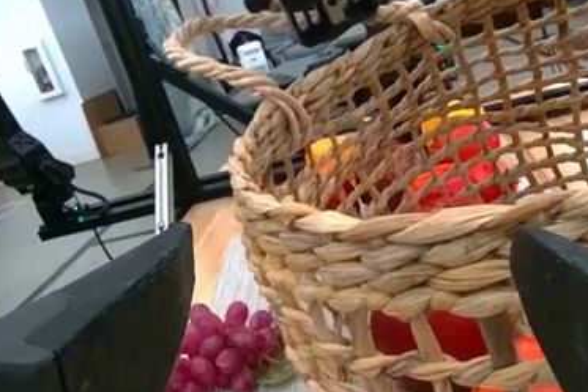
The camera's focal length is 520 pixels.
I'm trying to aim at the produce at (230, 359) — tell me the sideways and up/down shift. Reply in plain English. 0.074 metres to the left and 0.221 metres down in the gripper's own frame.
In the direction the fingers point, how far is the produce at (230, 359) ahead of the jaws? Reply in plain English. 0.210 metres ahead.
